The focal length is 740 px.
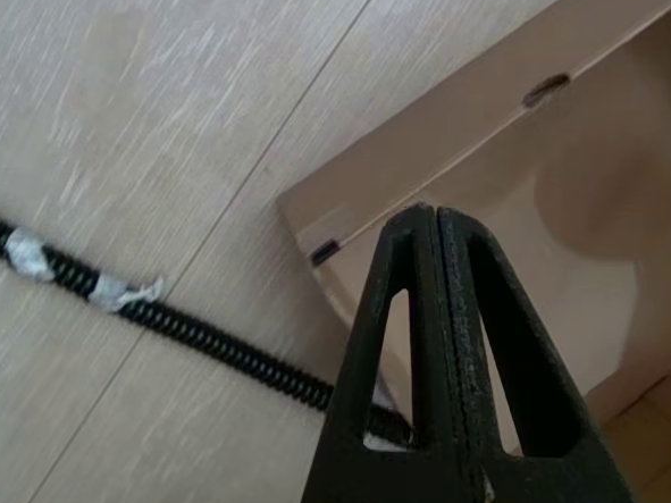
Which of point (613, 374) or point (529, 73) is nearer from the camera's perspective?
point (529, 73)

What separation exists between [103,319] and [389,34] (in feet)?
0.873

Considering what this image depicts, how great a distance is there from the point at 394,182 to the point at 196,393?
0.227 metres

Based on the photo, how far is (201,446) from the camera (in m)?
0.546

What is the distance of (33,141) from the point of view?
0.456 metres

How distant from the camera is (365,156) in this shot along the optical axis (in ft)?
1.547

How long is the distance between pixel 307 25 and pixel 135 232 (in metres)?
0.172

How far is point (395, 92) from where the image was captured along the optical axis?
49.1 cm

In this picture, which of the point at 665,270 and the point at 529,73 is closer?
the point at 529,73

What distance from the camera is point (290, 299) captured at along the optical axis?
1.727 ft

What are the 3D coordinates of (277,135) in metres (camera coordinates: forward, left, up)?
(0.487, 0.038, 0.075)

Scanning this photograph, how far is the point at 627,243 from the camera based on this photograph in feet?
1.834

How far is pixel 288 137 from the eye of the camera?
0.489 m

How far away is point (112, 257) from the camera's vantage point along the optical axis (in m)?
0.490

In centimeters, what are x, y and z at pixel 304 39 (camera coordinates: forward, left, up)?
(47.0, 1.9, 13.4)

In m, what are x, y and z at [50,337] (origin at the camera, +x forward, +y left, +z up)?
(0.497, 0.189, -0.057)

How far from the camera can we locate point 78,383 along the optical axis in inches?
20.12

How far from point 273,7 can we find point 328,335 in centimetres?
22.9

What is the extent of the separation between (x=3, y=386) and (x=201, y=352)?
0.427ft

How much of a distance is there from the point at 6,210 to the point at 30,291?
0.177 ft
